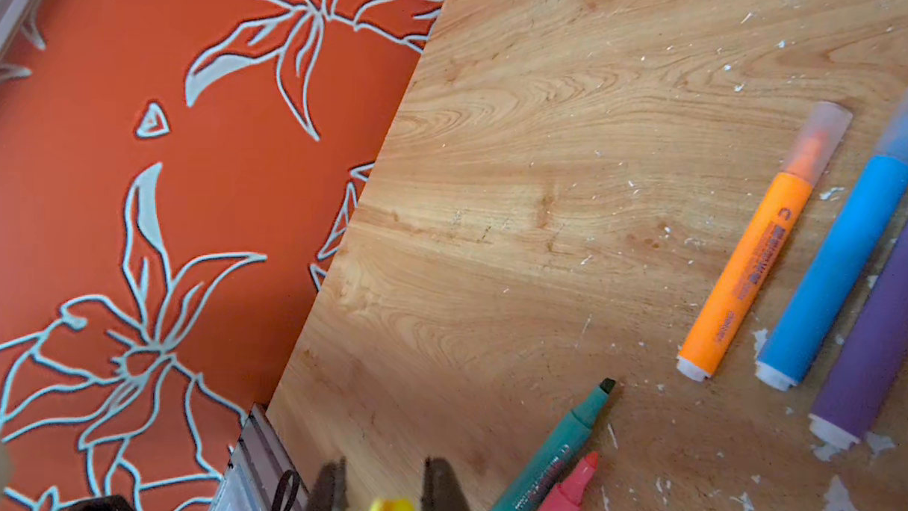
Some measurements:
Question: Does moving the pink pen located at [559, 510] a short way to the right in the image take it farther from the orange pen located at [763, 240]?
Answer: No.

Question: Suppose the green pen located at [564, 445] and the blue pen located at [828, 283] swapped positions. From the camera's view, which side of the blue pen located at [828, 283] would the green pen located at [564, 445] sit on, left or right?
Answer: Right.

Question: If you number the objects in this photo along a horizontal line so that the orange pen located at [763, 240] gets a smaller number than the purple pen located at [907, 286], do you start counting from the left or right?
Answer: Left.

Question: From the camera's view, if a tape measure were pulled out from the gripper to reach the pink pen located at [559, 510], which way would it extend, left or right?
Answer: Right.

Question: Reading the image line by line, starting at the top like a page of text, which of the green pen located at [564, 445] or the blue pen located at [828, 283] comes earlier?
Answer: The blue pen.

Question: From the camera's angle, does the green pen located at [564, 445] head right if it's pushed away from the blue pen located at [828, 283]?
Answer: No.

